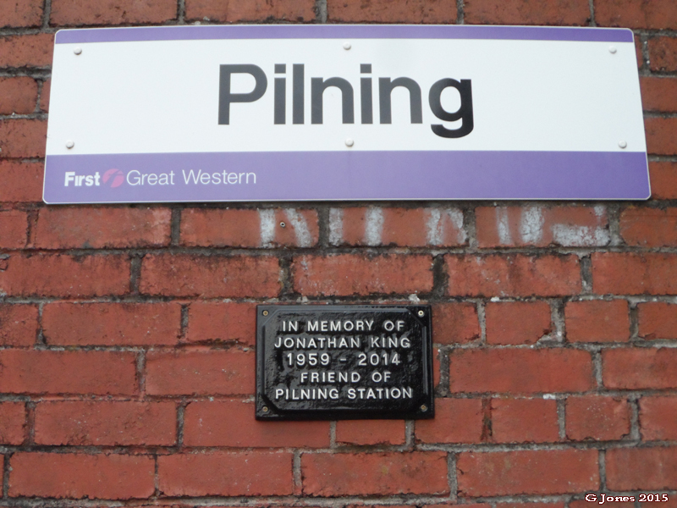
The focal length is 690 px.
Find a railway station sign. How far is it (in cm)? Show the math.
Pixel: (344, 113)
Opposite edges: (52, 113), (641, 113)
Size in the image = 641 - 52 = 589 px
True size ≈ 93.5 cm
Depth = focal length × true size / size in the image = 690 × 93.5 / 589 = 109.5 cm
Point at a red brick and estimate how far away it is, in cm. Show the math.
Pixel: (374, 473)
Opposite edges: (301, 473), (445, 472)
Size in the image = √((445 - 301)² + (473 - 472)²) = 144 px
True size ≈ 21.6 cm
Depth = focal length × true size / size in the image = 690 × 21.6 / 144 = 103.5 cm
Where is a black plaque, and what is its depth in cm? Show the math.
Pixel: (343, 362)
Opposite edges: (256, 362), (431, 362)
Size in the image = 431 - 256 = 175 px
True size ≈ 26.5 cm
Depth = focal length × true size / size in the image = 690 × 26.5 / 175 = 104.5 cm
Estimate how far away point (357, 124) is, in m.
1.09
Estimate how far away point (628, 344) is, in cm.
106.9
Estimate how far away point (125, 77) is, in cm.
110.7
